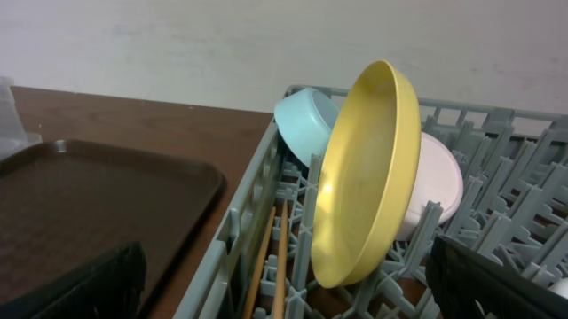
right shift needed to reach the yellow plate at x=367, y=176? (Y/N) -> Y
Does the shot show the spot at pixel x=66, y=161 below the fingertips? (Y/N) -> N
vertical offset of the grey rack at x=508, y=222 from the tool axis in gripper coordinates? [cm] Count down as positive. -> +7.6
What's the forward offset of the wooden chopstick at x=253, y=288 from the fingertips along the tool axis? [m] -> 0.108
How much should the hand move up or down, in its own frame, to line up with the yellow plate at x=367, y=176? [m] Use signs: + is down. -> +0.053
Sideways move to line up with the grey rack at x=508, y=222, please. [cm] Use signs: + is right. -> +18.7
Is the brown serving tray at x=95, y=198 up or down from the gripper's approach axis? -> down
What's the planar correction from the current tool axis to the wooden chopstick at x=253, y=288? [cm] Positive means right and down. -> -2.5, +13.6
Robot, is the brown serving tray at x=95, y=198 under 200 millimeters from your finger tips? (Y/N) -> N
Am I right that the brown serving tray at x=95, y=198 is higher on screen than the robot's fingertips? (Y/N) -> Y
